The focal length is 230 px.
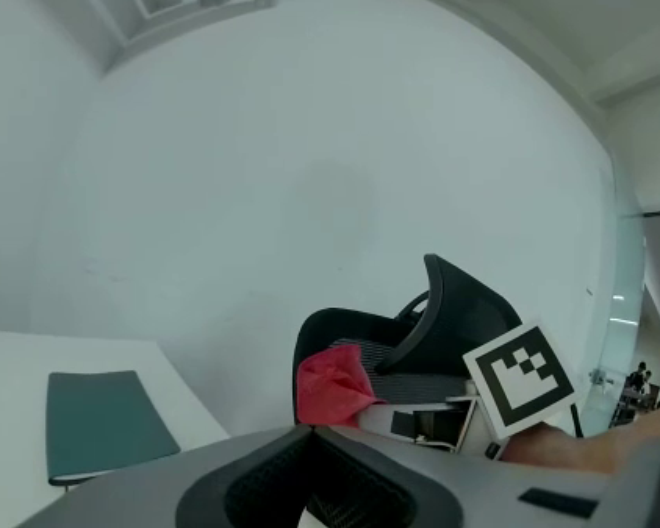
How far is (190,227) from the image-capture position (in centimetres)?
57.3

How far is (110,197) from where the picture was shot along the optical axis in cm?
52.9

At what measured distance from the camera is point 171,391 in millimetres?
316

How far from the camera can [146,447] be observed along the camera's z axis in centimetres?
16.7

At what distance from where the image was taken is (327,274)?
0.632 meters

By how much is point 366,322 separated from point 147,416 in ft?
1.088

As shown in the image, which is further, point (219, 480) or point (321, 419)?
point (321, 419)

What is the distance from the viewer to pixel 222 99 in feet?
2.038

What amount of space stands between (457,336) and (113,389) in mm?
544

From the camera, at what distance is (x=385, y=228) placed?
675 millimetres

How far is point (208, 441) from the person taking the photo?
0.767 ft

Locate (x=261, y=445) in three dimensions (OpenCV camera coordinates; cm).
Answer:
(-2.6, 6.9, 7.1)

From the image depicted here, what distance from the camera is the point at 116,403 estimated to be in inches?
8.25

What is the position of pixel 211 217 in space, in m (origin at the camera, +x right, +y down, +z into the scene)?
(-0.308, -0.131, 0.586)

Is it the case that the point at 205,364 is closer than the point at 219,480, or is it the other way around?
the point at 219,480

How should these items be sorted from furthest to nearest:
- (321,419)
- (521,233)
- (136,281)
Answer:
(521,233)
(136,281)
(321,419)

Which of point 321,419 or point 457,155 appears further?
point 457,155

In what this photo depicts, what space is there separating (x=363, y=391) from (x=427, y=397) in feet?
0.619

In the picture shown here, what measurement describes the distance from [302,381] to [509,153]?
1.107 m

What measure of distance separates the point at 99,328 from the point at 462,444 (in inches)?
33.28

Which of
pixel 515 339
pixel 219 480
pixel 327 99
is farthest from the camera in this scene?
pixel 327 99

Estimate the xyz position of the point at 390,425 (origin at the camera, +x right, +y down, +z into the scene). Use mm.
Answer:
(56, 140, 174)

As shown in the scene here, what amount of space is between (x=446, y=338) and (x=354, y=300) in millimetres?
330
